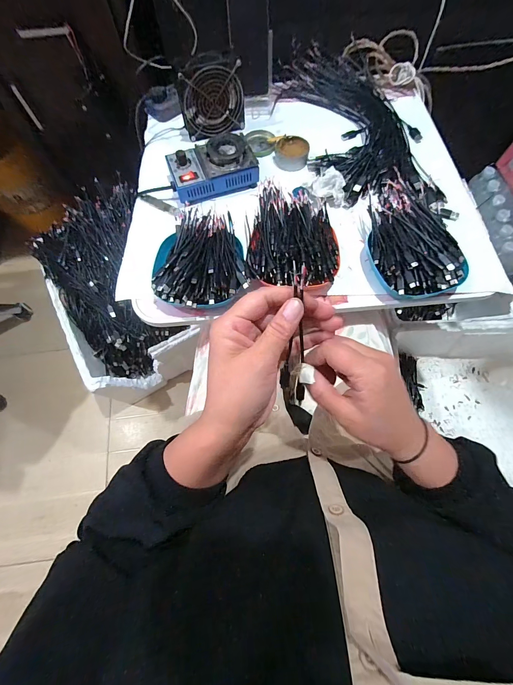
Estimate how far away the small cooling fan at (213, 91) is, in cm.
57.4
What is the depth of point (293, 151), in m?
0.57
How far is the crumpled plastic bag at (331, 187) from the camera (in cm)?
53.5
